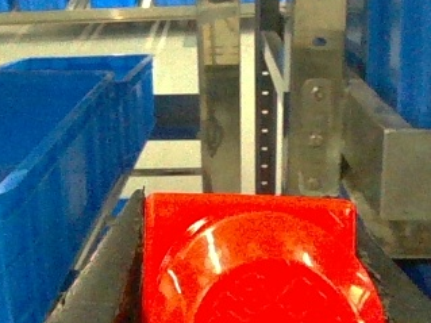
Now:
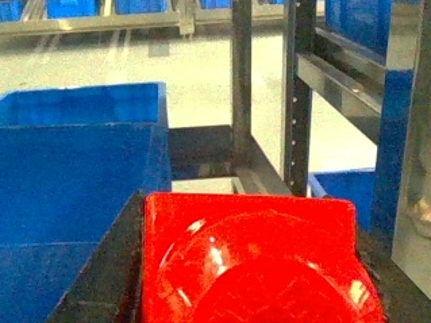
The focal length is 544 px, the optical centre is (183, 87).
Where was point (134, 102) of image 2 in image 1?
[127, 69]
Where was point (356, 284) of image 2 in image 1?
on the gripper
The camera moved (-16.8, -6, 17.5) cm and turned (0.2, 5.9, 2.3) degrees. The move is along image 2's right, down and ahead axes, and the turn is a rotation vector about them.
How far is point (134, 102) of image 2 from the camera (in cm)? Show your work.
Same point in image 1: (127, 69)
Lens distortion: small
Corrected for the turn = (127, 69) rotated by (-0.2, -5.9, -2.3) degrees = (69, 74)
Shift in x = 69 − 134 = -65 px
Pixels from centre = 69 − 183 = -114 px
Depth = (focal length × move right − pixels from centre × move ahead) / shift = (544 × (-16.8) − (-114) × 17.5) / (-65) = (-9139.2 − (-1995)) / (-65) = -7144.2 / (-65) = 109.9 cm
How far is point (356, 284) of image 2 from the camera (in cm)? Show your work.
Same point in image 1: it moves with the camera, so can't triangulate
Depth by eye ≈ 6.7 cm
